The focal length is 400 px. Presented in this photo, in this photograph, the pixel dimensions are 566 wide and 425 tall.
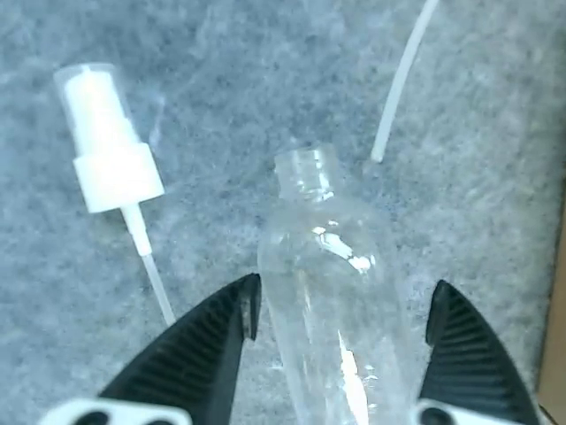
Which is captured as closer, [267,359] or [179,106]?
[179,106]

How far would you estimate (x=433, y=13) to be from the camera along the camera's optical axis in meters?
0.128

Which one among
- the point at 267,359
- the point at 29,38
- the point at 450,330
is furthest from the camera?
the point at 267,359

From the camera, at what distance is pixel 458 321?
0.336 feet

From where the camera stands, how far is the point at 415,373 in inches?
5.87

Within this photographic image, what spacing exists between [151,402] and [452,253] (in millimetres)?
111

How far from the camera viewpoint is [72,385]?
151mm

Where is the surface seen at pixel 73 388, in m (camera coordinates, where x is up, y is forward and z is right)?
(-0.066, 0.152, -0.083)

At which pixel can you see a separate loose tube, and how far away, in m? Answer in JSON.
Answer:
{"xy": [403, 80], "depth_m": 0.132}

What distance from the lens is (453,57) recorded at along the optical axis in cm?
13.1

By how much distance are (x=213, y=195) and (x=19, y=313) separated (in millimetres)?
84

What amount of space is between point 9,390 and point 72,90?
0.386 feet

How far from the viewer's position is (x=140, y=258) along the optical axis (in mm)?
142

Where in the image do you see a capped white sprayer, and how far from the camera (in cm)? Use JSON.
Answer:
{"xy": [107, 150], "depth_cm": 11.6}

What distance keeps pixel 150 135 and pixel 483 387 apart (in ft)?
0.386

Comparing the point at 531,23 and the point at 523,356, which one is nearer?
the point at 531,23

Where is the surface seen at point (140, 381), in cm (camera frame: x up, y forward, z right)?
(-3.5, 8.2, -3.2)

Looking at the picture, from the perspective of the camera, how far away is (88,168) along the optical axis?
0.383 ft

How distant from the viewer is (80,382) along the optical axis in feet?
0.496
